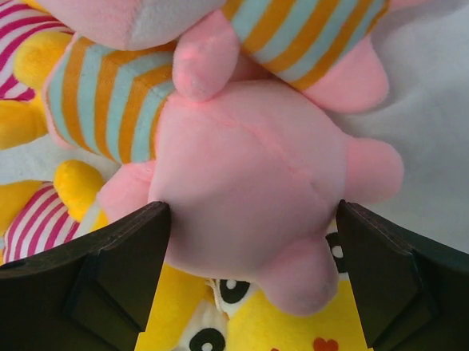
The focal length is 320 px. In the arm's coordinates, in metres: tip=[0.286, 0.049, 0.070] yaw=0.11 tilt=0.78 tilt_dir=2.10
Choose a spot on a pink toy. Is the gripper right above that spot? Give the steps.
Pink toy: at (304, 25)
Spot straight below the gripper: (247, 204)
Error right in the image ≈ 0.027 m
Error up in the image ≈ 0.077 m
Image right, in the arm's axes = (cos(yaw), sin(yaw)) = (cos(0.11), sin(0.11)) = (0.994, 0.110)
Image up, in the arm's axes = (-sin(yaw), cos(yaw)) = (-0.110, 0.994)
Move = error right × image right + error up × image up = 0.027 × (0.994, 0.110) + 0.077 × (-0.110, 0.994) = (0.018, 0.080) m
New position = tip + move = (0.286, 0.049) + (0.018, 0.080) = (0.304, 0.129) m
Length of the move = √(0.018² + 0.080²) = 0.082 m
Lined up (within 0.02 m)? 0.082 ≥ 0.02, so no
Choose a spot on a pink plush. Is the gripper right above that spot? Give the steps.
Pink plush: at (254, 170)
Spot straight below the gripper: (247, 204)
Error right in the image ≈ 0.009 m
Error up in the image ≈ 0.019 m
Image right, in the arm's axes = (cos(yaw), sin(yaw)) = (cos(0.11), sin(0.11)) = (0.994, 0.110)
Image up, in the arm's axes = (-sin(yaw), cos(yaw)) = (-0.110, 0.994)
Move = error right × image right + error up × image up = 0.009 × (0.994, 0.110) + 0.019 × (-0.110, 0.994) = (0.007, 0.020) m
New position = tip + move = (0.286, 0.049) + (0.007, 0.020) = (0.293, 0.069) m
Length of the move = √(0.007² + 0.020²) = 0.021 m
Lined up (within 0.02 m)? 0.021 ≥ 0.02, so no
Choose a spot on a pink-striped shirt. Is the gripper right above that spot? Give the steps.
Pink-striped shirt: at (21, 21)
Spot straight below the gripper: (247, 204)
Error right in the image ≈ -0.157 m
Error up in the image ≈ 0.098 m
Image right, in the arm's axes = (cos(yaw), sin(yaw)) = (cos(0.11), sin(0.11)) = (0.994, 0.110)
Image up, in the arm's axes = (-sin(yaw), cos(yaw)) = (-0.110, 0.994)
Move = error right × image right + error up × image up = -0.157 × (0.994, 0.110) + 0.098 × (-0.110, 0.994) = (-0.167, 0.080) m
New position = tip + move = (0.286, 0.049) + (-0.167, 0.080) = (0.119, 0.129) m
Length of the move = √((-0.167)² + 0.080²) = 0.185 m
Lined up (within 0.02 m)? 0.185 ≥ 0.02, so no
